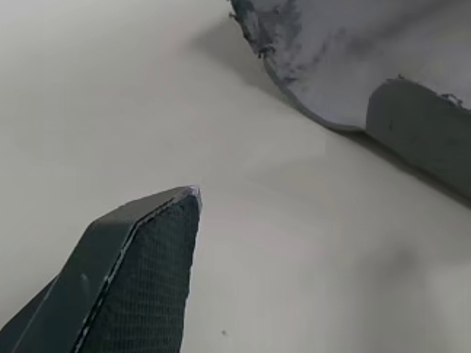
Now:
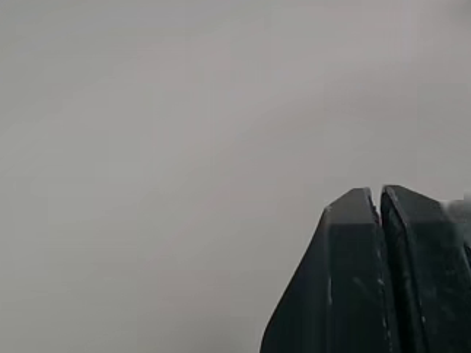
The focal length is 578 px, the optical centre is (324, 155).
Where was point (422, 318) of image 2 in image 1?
on the gripper
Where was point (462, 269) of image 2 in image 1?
on the gripper
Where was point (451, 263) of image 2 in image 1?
on the gripper
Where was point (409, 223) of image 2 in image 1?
on the gripper
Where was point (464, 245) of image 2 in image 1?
on the gripper
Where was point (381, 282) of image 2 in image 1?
on the gripper
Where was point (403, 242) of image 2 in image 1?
on the gripper
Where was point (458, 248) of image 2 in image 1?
on the gripper
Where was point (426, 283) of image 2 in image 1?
on the gripper
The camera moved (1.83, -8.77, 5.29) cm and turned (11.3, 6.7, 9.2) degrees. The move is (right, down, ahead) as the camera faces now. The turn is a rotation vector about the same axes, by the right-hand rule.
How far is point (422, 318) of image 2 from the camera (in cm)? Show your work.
Match in image 1: it moves with the camera, so can't triangulate
Depth ≈ 6.3 cm
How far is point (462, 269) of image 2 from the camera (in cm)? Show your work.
Match in image 1: it moves with the camera, so can't triangulate
Depth ≈ 7.0 cm
